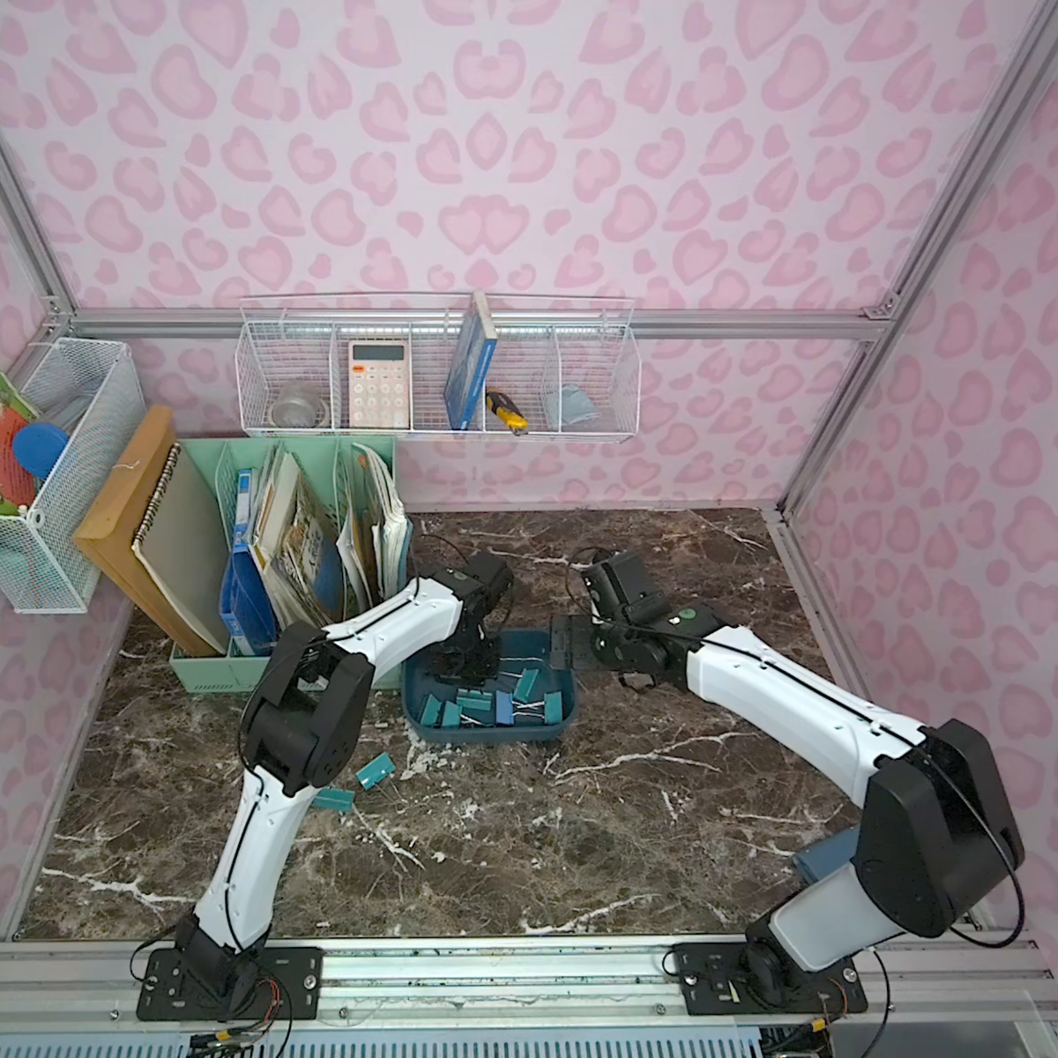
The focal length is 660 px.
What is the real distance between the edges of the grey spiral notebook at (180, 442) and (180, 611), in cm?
24.1
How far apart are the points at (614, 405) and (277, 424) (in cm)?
51.9
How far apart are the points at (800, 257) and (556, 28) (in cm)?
45.0
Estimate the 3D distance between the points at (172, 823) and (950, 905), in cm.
83.1
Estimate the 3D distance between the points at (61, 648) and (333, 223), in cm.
72.4
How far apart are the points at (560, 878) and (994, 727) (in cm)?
57.7
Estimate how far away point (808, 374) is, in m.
1.062
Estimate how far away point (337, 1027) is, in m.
0.725
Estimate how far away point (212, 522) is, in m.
0.933
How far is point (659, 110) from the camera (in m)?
0.796
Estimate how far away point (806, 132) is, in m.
0.811
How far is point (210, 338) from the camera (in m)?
1.006
